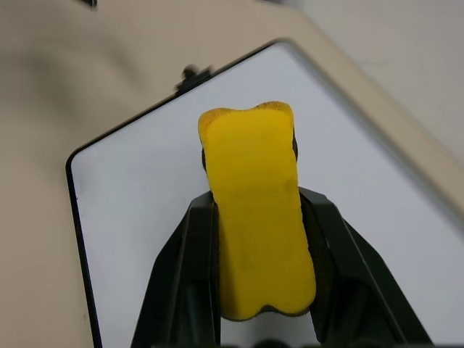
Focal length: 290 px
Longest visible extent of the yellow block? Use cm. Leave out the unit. 5.8
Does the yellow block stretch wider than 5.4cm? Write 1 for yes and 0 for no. 0
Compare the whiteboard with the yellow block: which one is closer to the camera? yellow block
